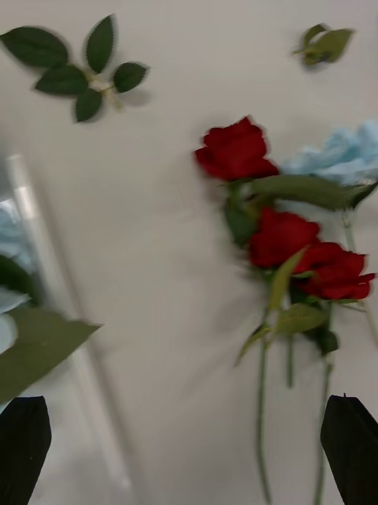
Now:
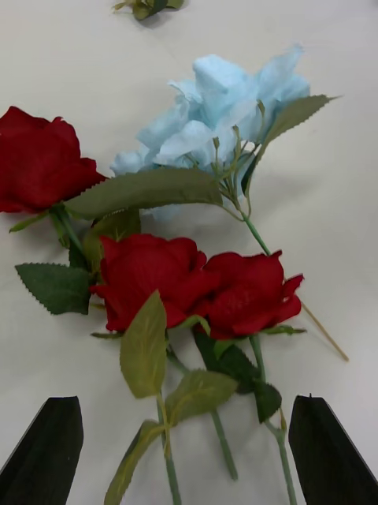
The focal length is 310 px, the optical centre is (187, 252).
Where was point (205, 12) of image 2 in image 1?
[352, 68]
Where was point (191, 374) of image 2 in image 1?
[295, 306]
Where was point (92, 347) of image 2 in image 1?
[229, 274]
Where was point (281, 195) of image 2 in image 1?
[369, 220]
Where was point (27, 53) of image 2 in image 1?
[231, 72]
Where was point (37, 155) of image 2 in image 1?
[248, 148]
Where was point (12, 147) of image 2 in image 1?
[237, 140]
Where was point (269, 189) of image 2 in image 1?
[362, 213]
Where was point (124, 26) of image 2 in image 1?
[295, 67]
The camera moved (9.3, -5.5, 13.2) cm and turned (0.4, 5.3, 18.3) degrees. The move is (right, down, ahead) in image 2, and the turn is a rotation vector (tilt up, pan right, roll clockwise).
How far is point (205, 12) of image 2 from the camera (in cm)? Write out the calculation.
Same point in image 1: (352, 68)
Lens distortion: too large to triangulate
Estimated depth ~ 38.4 cm
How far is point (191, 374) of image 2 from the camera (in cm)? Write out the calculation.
Same point in image 1: (295, 306)
Lens distortion: small
Without the rotation = (295, 306) rotated by (-0.4, -5.3, -18.3) degrees = (276, 275)
Disparity in y = 275 - 374 = -99 px
Pixels from centre = 275 - 252 = 23 px
Depth = (focal length * move down - pixels from centre * move ahead) / disparity = (310 * (-5.5) - 23 * 13.2) / (-99) = (-1705 - 303.6) / (-99) = -2008.6 / (-99) = 20.3 cm
